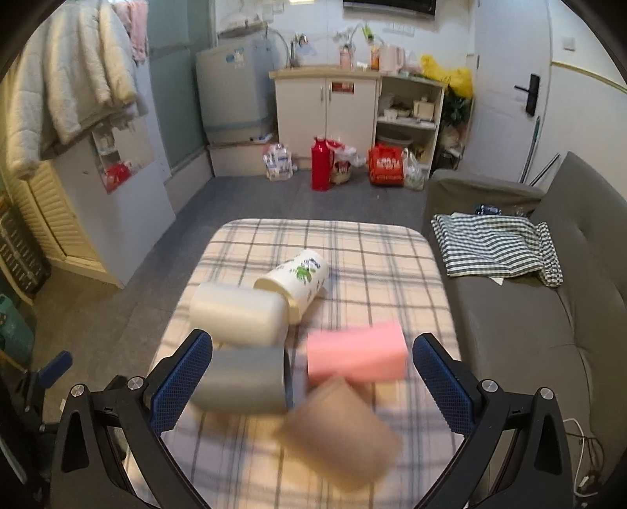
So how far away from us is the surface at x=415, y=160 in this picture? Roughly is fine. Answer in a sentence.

The surface at x=415, y=160 has a depth from the camera of 146 centimetres.

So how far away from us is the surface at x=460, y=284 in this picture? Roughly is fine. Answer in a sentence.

The surface at x=460, y=284 has a depth from the camera of 60 centimetres.

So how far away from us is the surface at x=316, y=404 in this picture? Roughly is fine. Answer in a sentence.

The surface at x=316, y=404 has a depth from the camera of 16 centimetres.

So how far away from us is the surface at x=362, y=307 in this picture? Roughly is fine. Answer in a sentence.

The surface at x=362, y=307 has a depth from the camera of 31 centimetres.

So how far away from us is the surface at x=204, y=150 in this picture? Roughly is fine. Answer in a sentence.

The surface at x=204, y=150 has a depth from the camera of 161 centimetres.

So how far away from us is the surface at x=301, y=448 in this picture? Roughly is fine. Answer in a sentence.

The surface at x=301, y=448 has a depth from the camera of 14 centimetres.

